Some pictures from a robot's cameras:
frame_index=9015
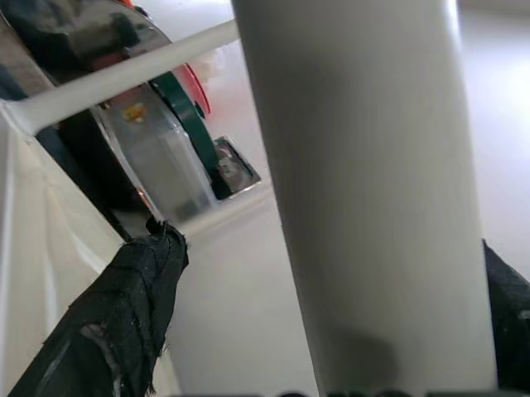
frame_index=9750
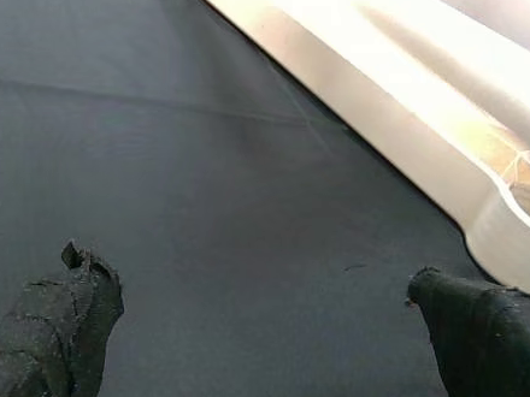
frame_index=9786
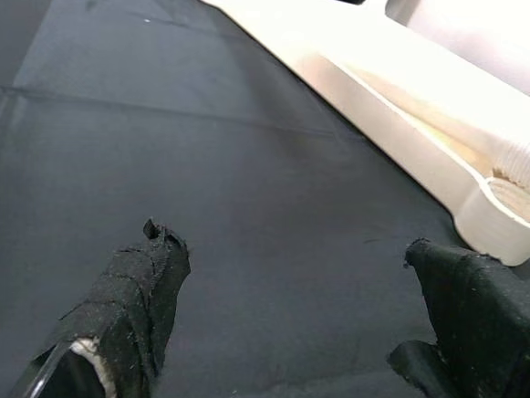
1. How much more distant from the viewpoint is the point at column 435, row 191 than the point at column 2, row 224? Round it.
around 5 inches
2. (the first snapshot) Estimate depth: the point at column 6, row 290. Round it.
around 9 inches
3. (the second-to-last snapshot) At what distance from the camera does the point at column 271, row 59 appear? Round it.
around 15 inches
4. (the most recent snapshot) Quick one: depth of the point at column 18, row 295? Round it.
around 6 inches
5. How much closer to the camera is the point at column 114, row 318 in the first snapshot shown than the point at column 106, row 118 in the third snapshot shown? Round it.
7 inches
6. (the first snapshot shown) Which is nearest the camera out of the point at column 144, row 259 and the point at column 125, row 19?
the point at column 144, row 259
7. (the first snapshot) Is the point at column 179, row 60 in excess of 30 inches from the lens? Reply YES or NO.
NO
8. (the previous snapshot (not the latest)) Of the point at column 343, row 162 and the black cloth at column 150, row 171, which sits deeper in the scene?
the point at column 343, row 162
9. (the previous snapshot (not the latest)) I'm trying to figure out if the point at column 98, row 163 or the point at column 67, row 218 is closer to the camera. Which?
the point at column 67, row 218
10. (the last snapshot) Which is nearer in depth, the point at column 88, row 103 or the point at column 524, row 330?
the point at column 524, row 330
